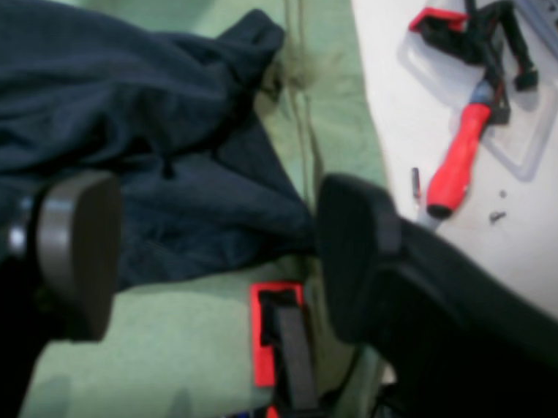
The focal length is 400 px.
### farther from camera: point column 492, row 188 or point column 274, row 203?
point column 492, row 188

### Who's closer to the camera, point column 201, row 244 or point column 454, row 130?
point column 201, row 244

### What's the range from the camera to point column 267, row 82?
248 mm

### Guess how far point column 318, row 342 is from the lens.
230 mm

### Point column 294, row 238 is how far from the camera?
213 mm

